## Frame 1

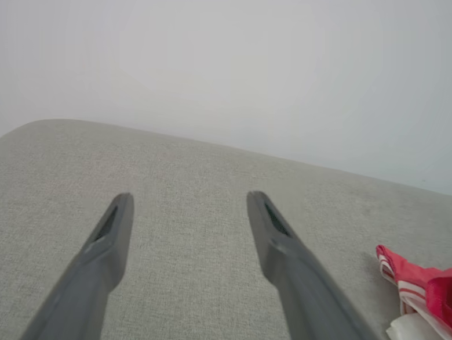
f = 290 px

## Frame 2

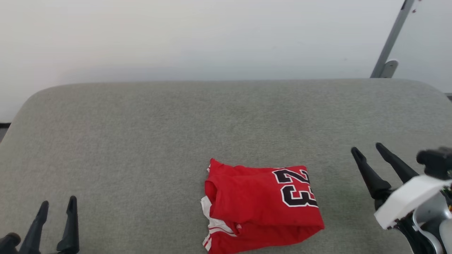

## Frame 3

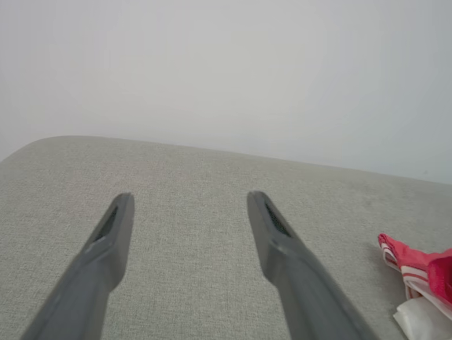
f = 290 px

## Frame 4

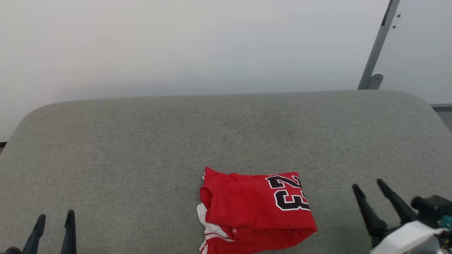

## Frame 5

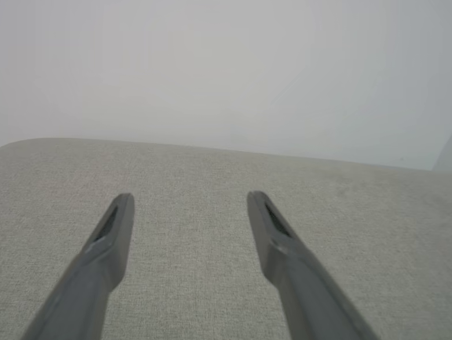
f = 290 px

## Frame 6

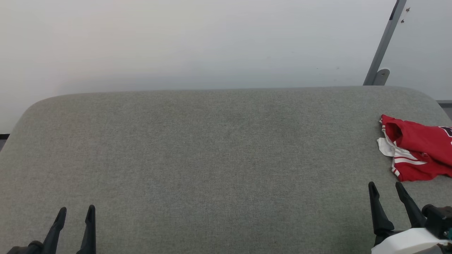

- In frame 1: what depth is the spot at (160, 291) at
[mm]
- Looks like 233 mm.
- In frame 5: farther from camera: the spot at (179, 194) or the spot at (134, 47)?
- The spot at (134, 47) is further away.
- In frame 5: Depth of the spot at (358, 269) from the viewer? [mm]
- It's roughly 283 mm from the lens.
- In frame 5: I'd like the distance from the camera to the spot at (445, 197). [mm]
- Close to 408 mm.
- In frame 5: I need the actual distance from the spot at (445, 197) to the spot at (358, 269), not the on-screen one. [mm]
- ~218 mm
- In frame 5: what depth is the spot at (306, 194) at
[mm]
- The spot at (306, 194) sits about 364 mm away.
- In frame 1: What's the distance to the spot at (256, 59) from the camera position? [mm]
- It's about 508 mm away.
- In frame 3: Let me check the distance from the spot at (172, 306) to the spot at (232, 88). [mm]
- They're about 416 mm apart.
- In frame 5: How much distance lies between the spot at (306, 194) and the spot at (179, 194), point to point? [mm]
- 156 mm or so.
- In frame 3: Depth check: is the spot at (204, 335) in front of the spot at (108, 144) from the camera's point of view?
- yes
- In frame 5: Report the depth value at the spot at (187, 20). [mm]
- 479 mm or so.
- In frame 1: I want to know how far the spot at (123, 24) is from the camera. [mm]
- About 458 mm.
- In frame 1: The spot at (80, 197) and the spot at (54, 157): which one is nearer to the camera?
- I'd say the spot at (80, 197).
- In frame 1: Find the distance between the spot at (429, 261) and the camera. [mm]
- Its depth is about 327 mm.
